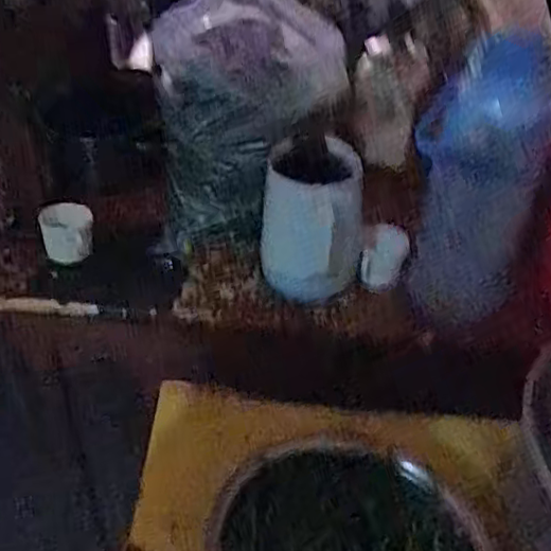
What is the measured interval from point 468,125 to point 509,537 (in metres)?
0.486

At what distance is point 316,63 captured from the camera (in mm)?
1007

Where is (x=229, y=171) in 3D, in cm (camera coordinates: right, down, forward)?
(-6.7, -15.2, 101.6)

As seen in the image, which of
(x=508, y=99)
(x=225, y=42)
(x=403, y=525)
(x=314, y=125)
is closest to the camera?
(x=403, y=525)

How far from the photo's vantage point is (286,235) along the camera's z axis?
0.941 m

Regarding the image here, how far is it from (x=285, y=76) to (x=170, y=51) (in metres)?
0.165

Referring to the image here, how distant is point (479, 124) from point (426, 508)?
0.458 metres

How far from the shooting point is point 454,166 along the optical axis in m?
0.902

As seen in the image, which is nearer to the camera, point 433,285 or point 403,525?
point 403,525

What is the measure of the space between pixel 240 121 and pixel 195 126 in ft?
0.213

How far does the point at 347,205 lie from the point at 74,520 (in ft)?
2.327

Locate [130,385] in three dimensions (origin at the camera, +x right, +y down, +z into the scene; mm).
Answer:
(-227, 172, 1098)

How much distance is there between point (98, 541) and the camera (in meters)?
1.144

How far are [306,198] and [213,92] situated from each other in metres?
0.195

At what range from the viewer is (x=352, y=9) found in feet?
7.768

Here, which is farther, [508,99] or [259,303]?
[259,303]

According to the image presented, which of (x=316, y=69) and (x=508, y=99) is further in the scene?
(x=316, y=69)

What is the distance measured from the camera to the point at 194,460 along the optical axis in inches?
38.20

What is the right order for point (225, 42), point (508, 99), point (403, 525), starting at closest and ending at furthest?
point (403, 525), point (508, 99), point (225, 42)

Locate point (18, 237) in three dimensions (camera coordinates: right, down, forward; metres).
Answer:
(-0.396, -0.058, 1.074)

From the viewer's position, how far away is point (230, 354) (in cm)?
105.6

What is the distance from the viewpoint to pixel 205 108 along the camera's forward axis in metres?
0.949

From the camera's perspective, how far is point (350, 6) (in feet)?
7.663
